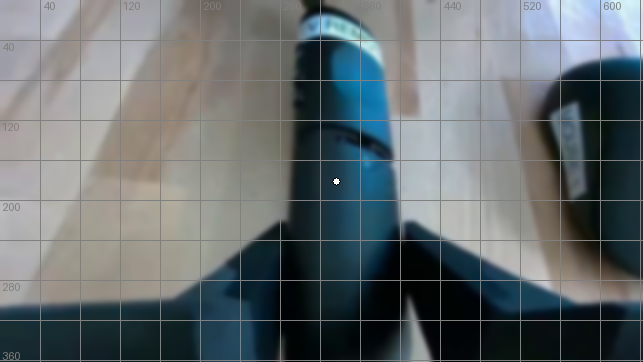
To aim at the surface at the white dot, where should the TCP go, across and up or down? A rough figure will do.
1 cm to the left and 2 cm up, then it's aligned.

